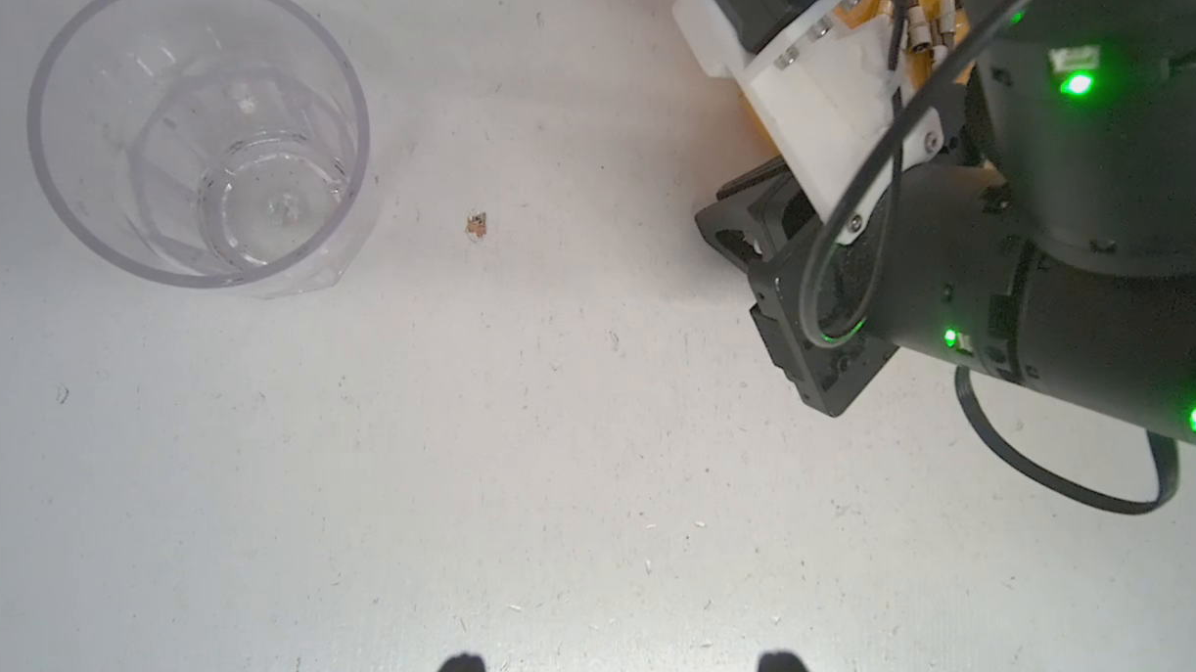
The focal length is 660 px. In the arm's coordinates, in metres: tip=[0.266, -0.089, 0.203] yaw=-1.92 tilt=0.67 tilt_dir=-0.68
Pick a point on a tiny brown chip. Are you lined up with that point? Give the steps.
Tiny brown chip: pixel (476, 223)
Spot straight below the gripper: (454, 484)
Error right in the image: about 0.007 m
Error up in the image: about 0.103 m
Image right, in the arm's axes = (cos(yaw), sin(yaw)) = (cos(-1.92), sin(-1.92)) = (-0.342, -0.940)
Image up, in the arm's axes = (-sin(yaw), cos(yaw)) = (0.940, -0.342)
Move = error right * image right + error up * image up = 0.007 * (-0.342, -0.940) + 0.103 * (0.940, -0.342) = (0.094, -0.042) m
New position = tip + move = (0.266, -0.089) + (0.094, -0.042) = (0.360, -0.131) m
Length of the move = sqrt(0.094^2 + (-0.042)^2) = 0.103 m
Lined up (within 0.02 m)? 0.103 >= 0.02, so no
